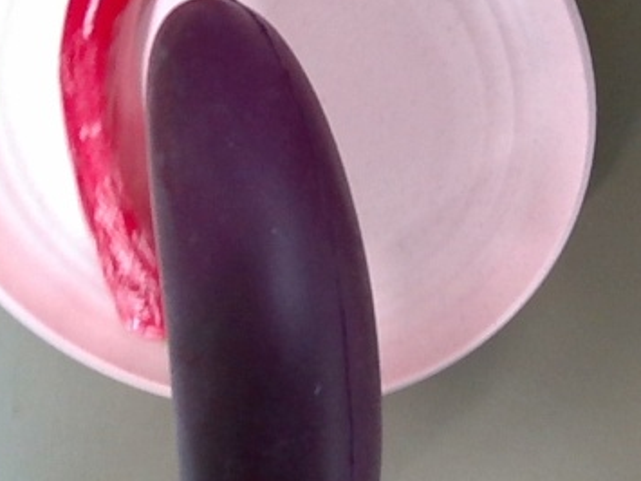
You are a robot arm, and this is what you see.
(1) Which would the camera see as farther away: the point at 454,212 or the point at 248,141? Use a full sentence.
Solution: For the point at 454,212 versus the point at 248,141, the deeper object is the point at 454,212.
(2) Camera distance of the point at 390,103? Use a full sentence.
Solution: The camera depth at the point at 390,103 is 21.3 cm.
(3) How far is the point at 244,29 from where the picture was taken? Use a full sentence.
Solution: Seen from the camera, the point at 244,29 lies at a depth of 11.5 cm.
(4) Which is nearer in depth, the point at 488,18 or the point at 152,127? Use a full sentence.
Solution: Comparing the point at 488,18 with the point at 152,127, the nearer to the camera is the point at 152,127.
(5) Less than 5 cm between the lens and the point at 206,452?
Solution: No.
